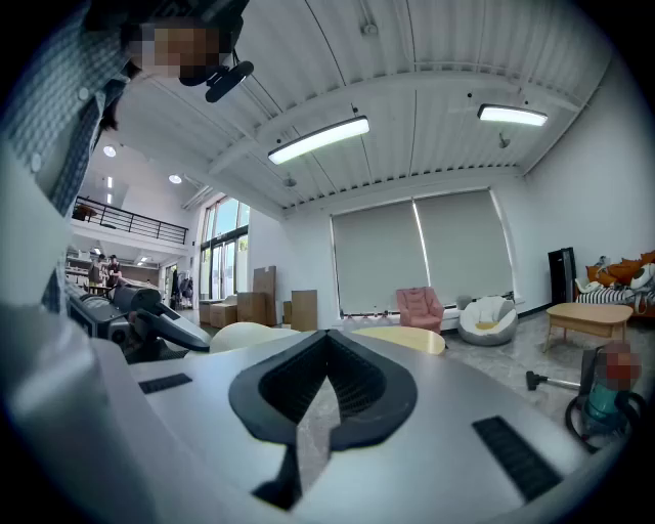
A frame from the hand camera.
| camera-to-pink armchair at pixel [420, 306] distance (meters) | 1.55 |
| point [205, 263] z-depth (meters) | 3.20 |
| less depth (point [206, 274] vs point [469, 273]) | point [469, 273] |
| point [270, 207] range from camera (meters) | 2.42 |
| point [257, 298] distance from the pink armchair at pixel [420, 306] (meters) | 2.31 |
| point [430, 160] vs point [257, 298] nearer camera | point [430, 160] |
| point [206, 274]–point [270, 207] distance (meters) | 2.46 |
